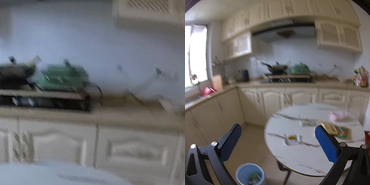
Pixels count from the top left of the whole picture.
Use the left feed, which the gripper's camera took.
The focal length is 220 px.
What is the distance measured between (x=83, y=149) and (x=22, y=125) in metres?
0.334

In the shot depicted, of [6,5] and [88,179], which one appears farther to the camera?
[6,5]

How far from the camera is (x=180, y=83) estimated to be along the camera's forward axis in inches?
59.04

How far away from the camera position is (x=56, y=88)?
1.126 m

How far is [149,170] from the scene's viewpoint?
39.51 inches

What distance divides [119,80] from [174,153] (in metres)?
0.708

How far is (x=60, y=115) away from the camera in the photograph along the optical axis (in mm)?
1027

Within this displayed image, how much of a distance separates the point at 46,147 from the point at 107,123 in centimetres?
33.5

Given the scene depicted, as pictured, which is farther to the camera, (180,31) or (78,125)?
(180,31)

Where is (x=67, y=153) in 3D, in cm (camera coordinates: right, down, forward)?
(-12.1, 30.3, 104.2)

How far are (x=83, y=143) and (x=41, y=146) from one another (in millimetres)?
219

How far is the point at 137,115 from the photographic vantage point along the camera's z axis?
112.0cm

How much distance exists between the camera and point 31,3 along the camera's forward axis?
1564 millimetres

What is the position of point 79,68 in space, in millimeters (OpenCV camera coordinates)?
(-70, -136, 1204)

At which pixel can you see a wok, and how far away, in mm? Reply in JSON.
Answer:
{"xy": [9, 71], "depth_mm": 1213}

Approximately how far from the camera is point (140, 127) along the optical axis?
39.11 inches

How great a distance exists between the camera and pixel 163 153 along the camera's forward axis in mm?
991

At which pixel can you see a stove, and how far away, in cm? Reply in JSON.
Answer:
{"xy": [34, 99], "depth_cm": 116.8}

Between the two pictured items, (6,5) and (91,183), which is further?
(6,5)
